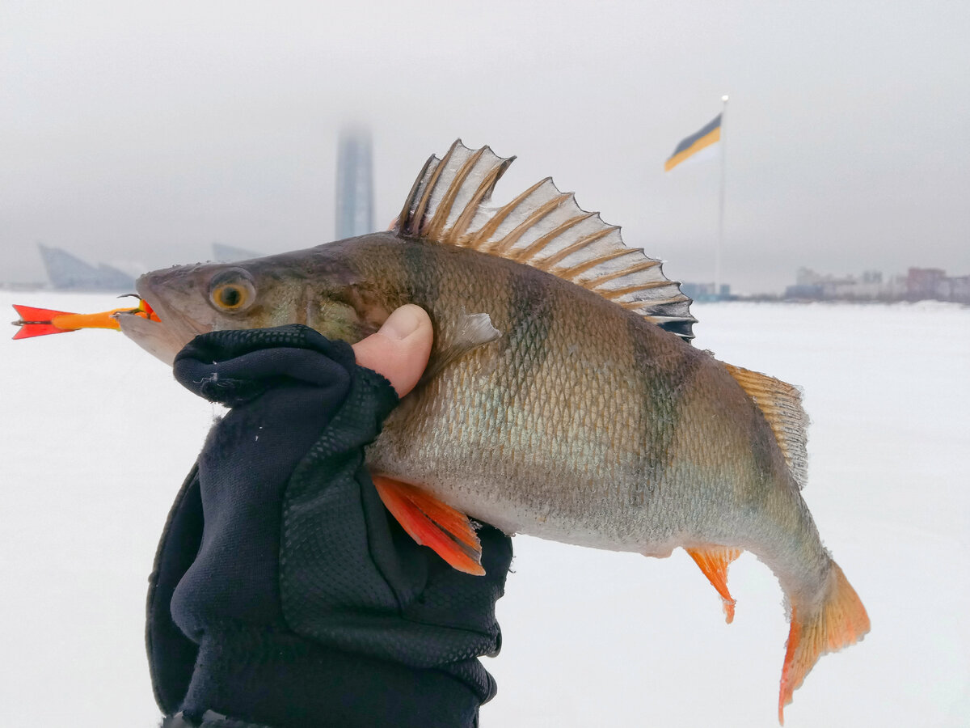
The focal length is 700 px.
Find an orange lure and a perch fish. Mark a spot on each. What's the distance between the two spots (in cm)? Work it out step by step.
Orange lure: at (72, 320), depth ≈ 24.3 cm
Perch fish: at (544, 392), depth ≈ 25.1 cm
Gap across the image ≈ 16.7 cm
Depth gap = 25.1 - 24.3 = 0.8 cm
Straight-line distance = √(gap across the image² + depth gap²) = √(16.7² + 0.8²) = 16.7 cm
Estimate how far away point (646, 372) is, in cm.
26.4
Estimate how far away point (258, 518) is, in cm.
20.9
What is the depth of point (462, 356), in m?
0.248
